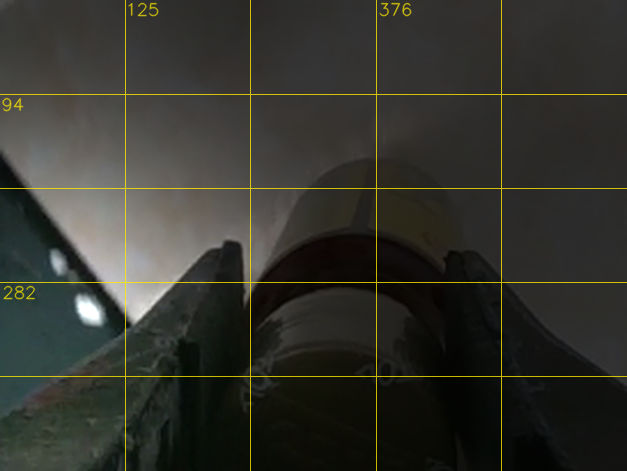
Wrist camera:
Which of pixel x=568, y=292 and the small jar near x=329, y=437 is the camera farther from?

Pixel x=568, y=292.

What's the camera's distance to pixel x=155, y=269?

Approximately 12.9 in.

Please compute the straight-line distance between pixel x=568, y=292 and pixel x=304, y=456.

Approximately 8.9 in.

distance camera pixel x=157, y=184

Approximately 12.8 in.

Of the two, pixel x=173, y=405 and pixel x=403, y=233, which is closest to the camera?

Pixel x=173, y=405.

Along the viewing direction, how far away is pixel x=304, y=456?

Approximately 4.1 in.

